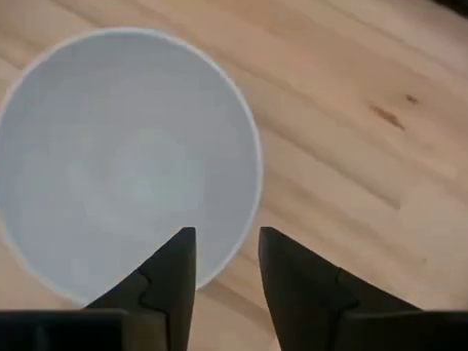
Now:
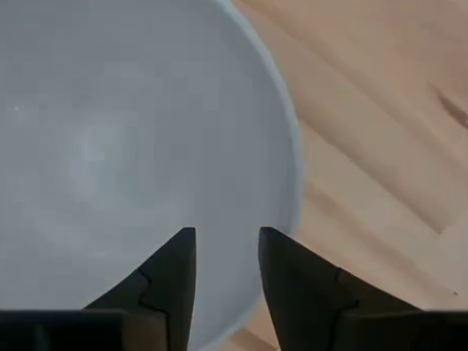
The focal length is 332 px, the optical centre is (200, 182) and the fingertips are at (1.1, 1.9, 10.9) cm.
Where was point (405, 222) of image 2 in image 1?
[367, 201]
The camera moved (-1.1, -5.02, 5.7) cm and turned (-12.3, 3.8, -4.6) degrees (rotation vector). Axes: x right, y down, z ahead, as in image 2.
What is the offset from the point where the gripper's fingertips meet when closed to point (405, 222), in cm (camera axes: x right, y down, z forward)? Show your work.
In image 1: (367, 201)
Lens distortion: small
Corrected for the turn = (367, 201) rotated by (12.3, -3.8, 4.6) degrees = (342, 142)
Shift in y = 142 - 222 = -80 px
Pixels from centre = 142 - 182 = -40 px
Depth = (focal length · move down - pixels from centre · move ahead) / shift = (332 · (-5.02) - (-40) · 5.7) / (-80) = (-1666.64 - (-228)) / (-80) = -1438.64 / (-80) = 18.0 cm
Right of the camera = (x - centre x) · depth / focal length = (405 - 200) · 18.0 / 332 = 11.1 cm
Down from the camera = (y - centre y) · depth / focal length = (222 - 182) · 18.0 / 332 = 2.2 cm
Offset = (right, down, depth) - fingertips = (11.1, 2.2, 18.0) - (1.1, 1.9, 10.9) = (10.0, 0.3, 7.1) cm
If I closed now, would that point be between the fingertips? no
